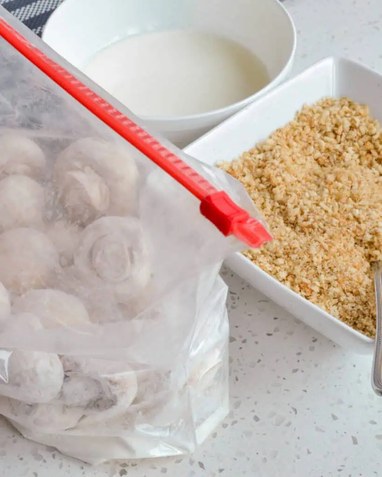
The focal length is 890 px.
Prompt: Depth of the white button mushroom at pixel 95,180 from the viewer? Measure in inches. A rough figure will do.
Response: About 15 inches.

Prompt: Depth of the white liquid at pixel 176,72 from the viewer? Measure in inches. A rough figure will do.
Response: About 23 inches.

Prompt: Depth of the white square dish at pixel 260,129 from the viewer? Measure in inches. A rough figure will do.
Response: About 21 inches.

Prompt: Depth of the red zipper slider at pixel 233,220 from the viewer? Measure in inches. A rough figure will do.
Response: About 14 inches.

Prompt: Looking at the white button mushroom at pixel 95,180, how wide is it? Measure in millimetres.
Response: I'd say 39 millimetres.

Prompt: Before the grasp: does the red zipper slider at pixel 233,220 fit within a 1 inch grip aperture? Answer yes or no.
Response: Yes

